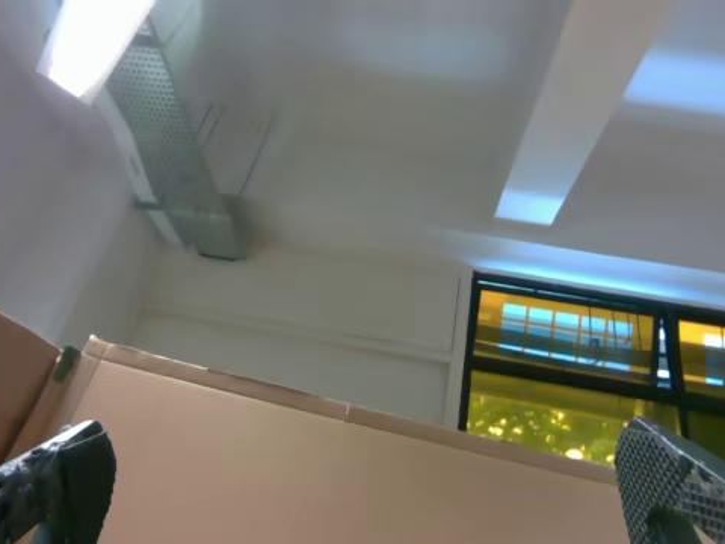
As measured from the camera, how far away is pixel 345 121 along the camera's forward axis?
2.591 meters

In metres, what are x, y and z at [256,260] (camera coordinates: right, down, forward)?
(-0.660, -0.070, 3.056)

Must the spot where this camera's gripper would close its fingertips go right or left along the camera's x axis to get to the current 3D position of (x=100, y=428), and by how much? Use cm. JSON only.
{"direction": "left", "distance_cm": 4.8}

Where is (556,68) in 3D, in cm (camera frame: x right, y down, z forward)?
(64.4, -67.4, 161.1)

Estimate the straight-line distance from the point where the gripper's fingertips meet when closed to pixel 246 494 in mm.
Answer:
845

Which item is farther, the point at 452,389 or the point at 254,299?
the point at 254,299

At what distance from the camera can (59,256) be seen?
2380mm

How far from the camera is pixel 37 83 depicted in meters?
2.153

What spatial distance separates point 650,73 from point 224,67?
1.915 metres

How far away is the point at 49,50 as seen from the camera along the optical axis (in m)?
1.595

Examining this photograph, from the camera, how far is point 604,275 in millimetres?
2694

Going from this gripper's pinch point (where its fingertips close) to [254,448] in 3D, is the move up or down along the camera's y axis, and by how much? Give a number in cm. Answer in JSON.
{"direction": "down", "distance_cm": 28.1}

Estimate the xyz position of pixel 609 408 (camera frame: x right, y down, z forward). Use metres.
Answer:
(1.359, 0.752, 2.665)

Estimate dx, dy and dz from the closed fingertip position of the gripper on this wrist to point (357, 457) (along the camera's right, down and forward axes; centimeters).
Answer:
(-0.9, 29.8, 78.3)

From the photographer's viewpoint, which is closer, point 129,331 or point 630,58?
point 630,58

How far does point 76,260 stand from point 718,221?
330.8 cm

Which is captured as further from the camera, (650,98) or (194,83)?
(194,83)

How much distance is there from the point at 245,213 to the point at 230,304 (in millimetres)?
544

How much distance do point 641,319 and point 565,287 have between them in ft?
1.586

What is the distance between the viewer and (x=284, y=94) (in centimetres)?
251.7

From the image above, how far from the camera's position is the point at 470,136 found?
247.8 cm

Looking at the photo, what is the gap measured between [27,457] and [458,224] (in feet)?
8.499

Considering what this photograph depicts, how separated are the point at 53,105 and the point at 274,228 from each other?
1.242m

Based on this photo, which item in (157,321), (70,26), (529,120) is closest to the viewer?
(70,26)

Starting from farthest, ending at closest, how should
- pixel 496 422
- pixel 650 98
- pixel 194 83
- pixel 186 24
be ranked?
pixel 496 422, pixel 194 83, pixel 186 24, pixel 650 98

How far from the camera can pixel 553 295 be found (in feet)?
9.654

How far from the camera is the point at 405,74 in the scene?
2246 mm
